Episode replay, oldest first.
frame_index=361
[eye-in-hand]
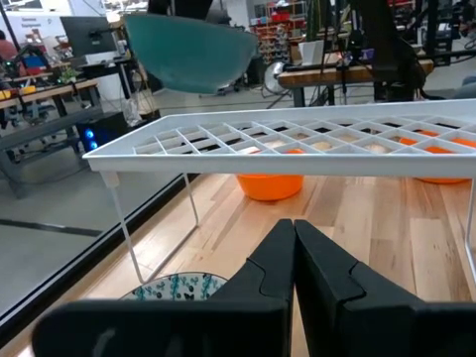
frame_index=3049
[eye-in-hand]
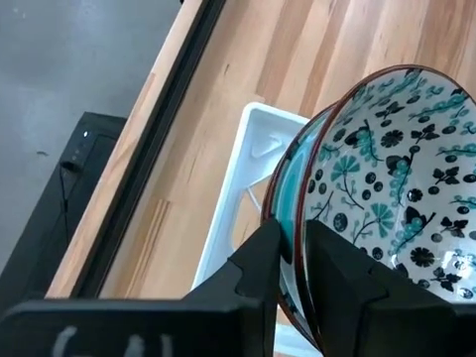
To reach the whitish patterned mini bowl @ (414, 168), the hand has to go right.
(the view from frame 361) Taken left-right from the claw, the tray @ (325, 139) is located 35 millimeters right.
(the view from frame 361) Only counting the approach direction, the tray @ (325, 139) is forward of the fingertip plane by 156 millimeters.
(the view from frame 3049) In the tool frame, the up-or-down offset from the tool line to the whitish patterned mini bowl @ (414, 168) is 8 millimeters up.
